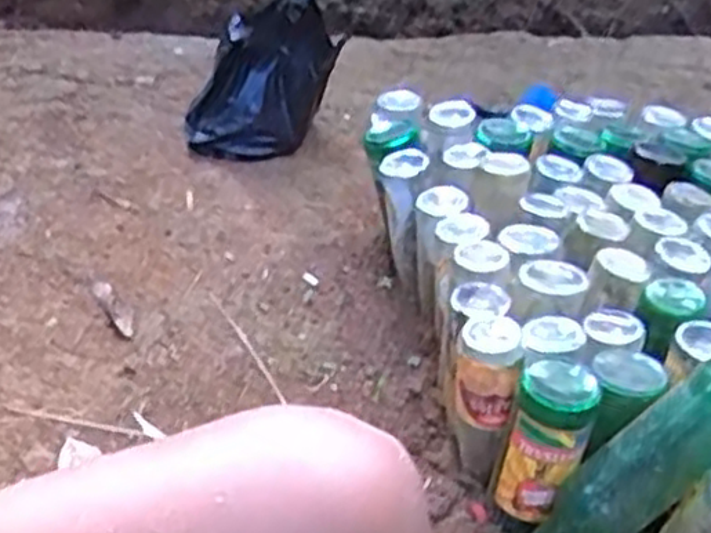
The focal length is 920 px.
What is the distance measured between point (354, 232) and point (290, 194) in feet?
0.45

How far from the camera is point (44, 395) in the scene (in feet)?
3.40

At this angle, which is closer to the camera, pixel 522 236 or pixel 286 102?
pixel 522 236

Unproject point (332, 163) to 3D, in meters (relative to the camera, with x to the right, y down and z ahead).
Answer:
(-0.039, -0.168, 1.513)

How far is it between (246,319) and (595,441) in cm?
49.3

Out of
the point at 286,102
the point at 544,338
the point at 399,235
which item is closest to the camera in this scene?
the point at 544,338

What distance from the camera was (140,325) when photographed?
1154mm

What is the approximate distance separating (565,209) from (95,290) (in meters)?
0.59

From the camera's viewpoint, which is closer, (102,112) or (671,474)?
(671,474)

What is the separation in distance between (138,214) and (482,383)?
67.6 cm

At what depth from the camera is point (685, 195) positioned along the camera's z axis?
109.9cm

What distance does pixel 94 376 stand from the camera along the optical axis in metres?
1.07

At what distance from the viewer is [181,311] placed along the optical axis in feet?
3.89

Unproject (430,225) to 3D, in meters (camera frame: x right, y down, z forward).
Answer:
(0.085, -0.047, 1.073)

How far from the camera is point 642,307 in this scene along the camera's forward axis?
0.95 m

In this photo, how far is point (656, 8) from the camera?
242.0cm

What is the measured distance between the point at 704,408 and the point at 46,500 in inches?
22.84

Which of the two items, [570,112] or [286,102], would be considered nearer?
[570,112]

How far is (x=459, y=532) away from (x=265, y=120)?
2.630ft

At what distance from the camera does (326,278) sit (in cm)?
126.0

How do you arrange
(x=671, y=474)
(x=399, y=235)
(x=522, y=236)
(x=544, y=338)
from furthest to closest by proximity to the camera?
(x=399, y=235), (x=522, y=236), (x=544, y=338), (x=671, y=474)

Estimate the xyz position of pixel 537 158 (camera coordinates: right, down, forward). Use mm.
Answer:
(218, -130, 1134)

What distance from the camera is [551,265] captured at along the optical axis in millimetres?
970
